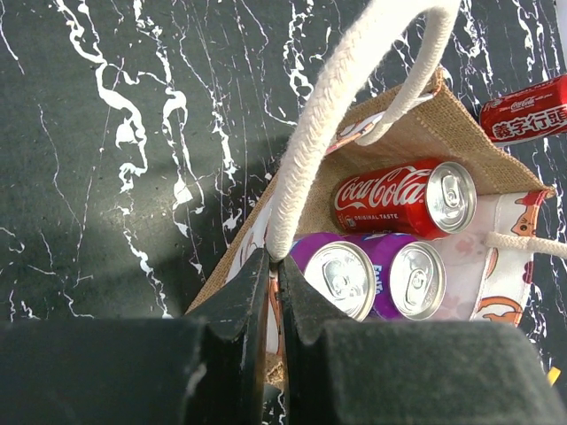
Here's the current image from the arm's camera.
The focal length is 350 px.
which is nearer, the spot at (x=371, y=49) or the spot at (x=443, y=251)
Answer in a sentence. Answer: I'd say the spot at (x=371, y=49).
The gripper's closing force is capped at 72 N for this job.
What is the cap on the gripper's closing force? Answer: 72 N
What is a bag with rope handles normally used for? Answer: It is used for carrying items from place to place.
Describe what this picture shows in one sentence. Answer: A dark gripper is at a rope-handled bag holding red and purple drink cans, on a dark surface with white marble-like veins.
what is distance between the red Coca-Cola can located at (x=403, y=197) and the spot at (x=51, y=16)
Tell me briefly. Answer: Best guess: 0.287 m.
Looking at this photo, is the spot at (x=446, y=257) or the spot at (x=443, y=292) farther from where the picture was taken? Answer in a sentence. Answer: The spot at (x=446, y=257) is the farther one.
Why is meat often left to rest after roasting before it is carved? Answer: Resting helps the meat keep its juices when it is cut.
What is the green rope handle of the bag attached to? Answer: The rope handle is white, not green; it's attached to the bag.
